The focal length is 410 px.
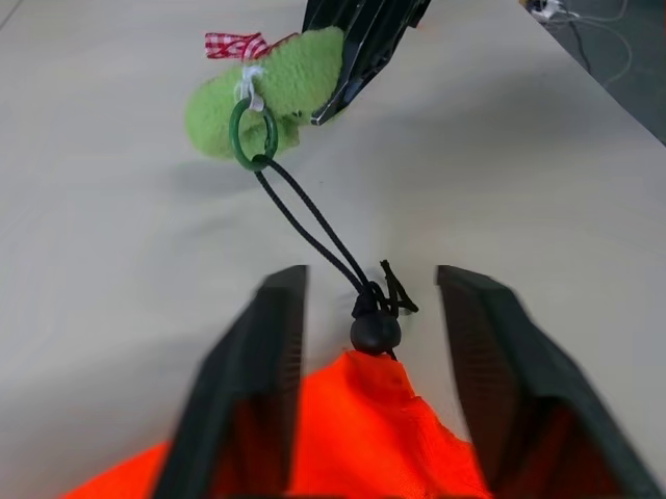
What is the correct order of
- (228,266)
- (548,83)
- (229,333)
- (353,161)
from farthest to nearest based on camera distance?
(548,83)
(353,161)
(228,266)
(229,333)

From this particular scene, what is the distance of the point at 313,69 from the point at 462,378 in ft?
0.347

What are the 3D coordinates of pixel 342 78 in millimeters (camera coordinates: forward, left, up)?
(144, -4, 62)

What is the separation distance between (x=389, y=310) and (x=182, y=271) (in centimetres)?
7.9

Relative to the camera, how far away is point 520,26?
0.956 feet

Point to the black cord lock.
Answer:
(373,330)

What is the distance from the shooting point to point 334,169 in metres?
0.191

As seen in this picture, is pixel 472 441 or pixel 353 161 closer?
pixel 472 441

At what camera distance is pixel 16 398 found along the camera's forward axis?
0.128 meters

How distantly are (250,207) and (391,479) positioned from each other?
0.117 m

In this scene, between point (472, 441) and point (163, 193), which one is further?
point (163, 193)

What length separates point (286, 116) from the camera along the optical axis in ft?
0.492

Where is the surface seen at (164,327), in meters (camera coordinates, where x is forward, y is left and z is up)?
(0.143, 0.058, -0.026)

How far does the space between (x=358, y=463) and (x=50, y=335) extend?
113mm

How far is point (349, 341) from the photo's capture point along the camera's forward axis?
0.141m

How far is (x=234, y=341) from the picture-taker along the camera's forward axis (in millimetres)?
76

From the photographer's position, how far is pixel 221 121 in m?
0.146

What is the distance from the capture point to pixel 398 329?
0.452ft
